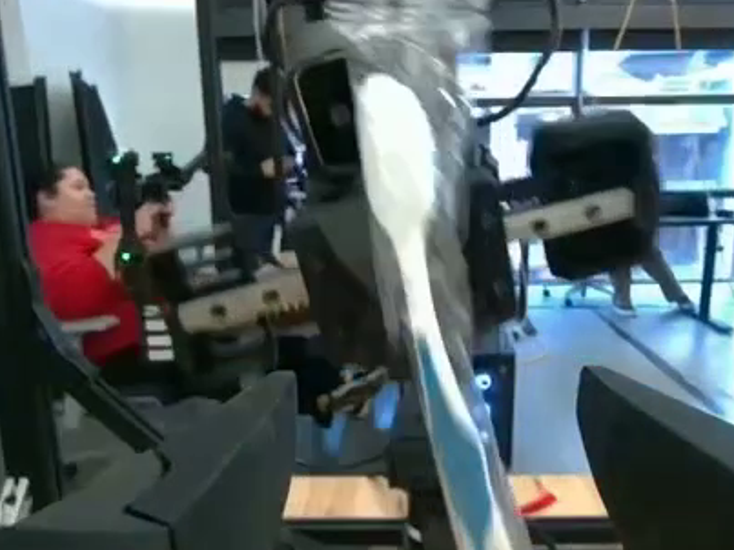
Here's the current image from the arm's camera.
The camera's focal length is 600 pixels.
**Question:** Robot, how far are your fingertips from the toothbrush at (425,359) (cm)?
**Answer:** 3.2 centimeters.

